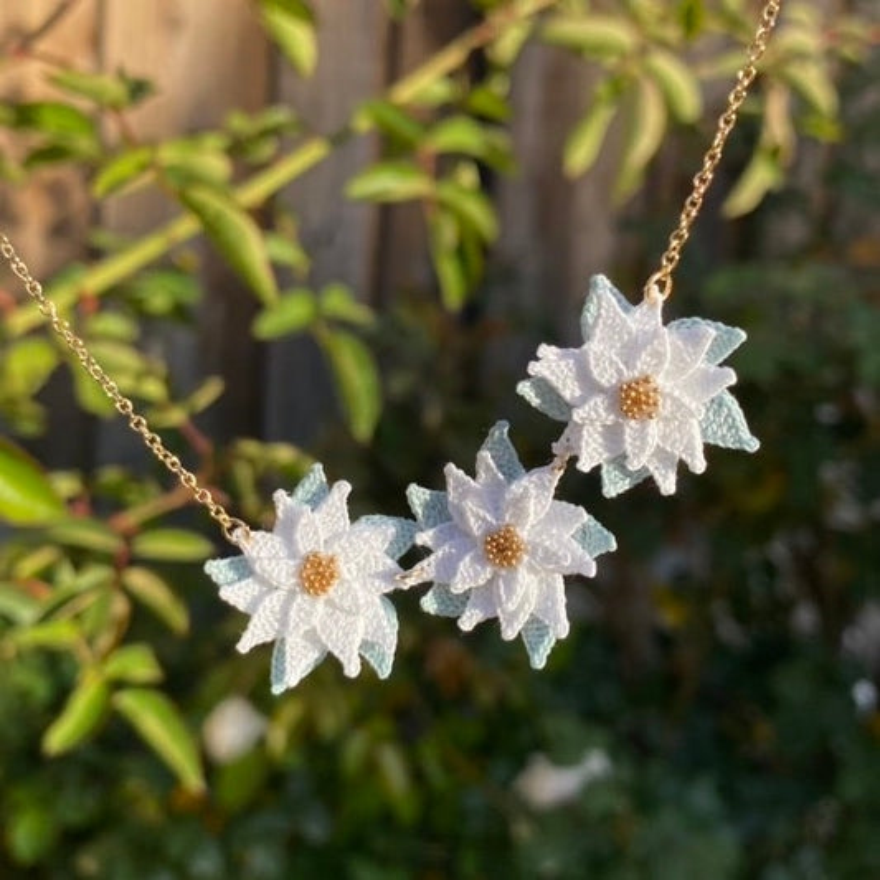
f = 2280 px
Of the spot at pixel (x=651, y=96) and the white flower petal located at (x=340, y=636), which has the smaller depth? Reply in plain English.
Comparing the spot at pixel (x=651, y=96) with the white flower petal located at (x=340, y=636), the nearer to the camera is the white flower petal located at (x=340, y=636).
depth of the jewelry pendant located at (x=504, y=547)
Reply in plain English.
The jewelry pendant located at (x=504, y=547) is at a depth of 23.9 cm.
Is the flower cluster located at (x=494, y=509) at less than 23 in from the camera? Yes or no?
yes
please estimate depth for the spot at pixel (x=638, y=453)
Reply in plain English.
Along the camera's viewing axis, the spot at pixel (x=638, y=453) is 23.7 cm out.
